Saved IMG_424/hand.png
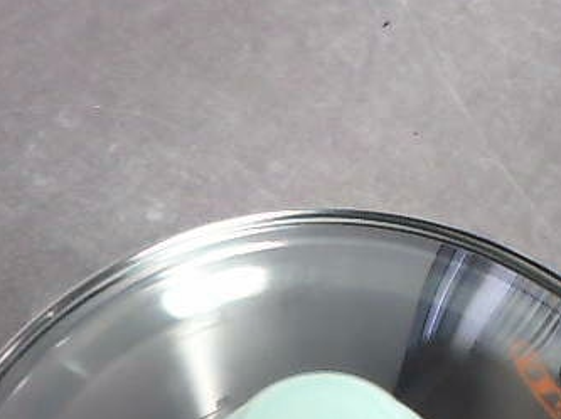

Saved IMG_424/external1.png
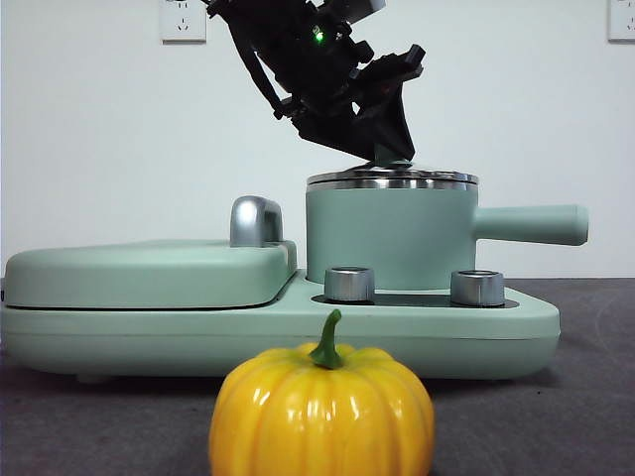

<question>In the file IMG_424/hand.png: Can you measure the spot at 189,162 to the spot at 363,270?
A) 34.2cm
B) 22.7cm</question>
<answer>B)</answer>
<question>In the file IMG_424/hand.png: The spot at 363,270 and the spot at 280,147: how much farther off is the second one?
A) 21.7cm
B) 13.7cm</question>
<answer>A)</answer>
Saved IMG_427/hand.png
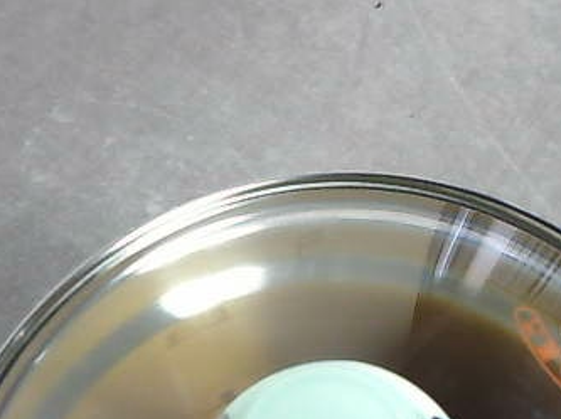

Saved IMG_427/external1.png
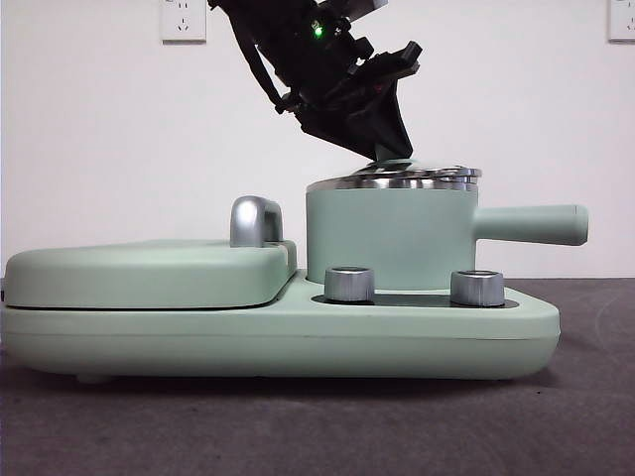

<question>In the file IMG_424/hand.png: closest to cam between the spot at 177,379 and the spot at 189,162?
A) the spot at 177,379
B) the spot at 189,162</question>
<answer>A)</answer>
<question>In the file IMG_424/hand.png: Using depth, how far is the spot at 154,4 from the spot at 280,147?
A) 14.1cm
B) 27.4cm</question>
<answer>A)</answer>
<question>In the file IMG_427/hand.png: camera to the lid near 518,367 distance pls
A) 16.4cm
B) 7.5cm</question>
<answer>A)</answer>
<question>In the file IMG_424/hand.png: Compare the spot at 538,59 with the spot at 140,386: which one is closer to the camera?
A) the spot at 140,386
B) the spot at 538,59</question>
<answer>A)</answer>
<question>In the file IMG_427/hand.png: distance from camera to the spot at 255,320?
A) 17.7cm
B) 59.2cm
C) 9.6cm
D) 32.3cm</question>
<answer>A)</answer>
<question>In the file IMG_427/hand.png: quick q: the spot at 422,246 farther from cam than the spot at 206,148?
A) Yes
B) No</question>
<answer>B)</answer>
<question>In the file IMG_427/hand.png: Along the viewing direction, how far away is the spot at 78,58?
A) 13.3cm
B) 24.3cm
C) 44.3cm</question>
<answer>C)</answer>
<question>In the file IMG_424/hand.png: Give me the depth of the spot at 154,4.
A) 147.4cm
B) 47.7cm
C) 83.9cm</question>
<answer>B)</answer>
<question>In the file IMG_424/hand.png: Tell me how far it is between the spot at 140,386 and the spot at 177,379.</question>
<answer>0.8cm</answer>
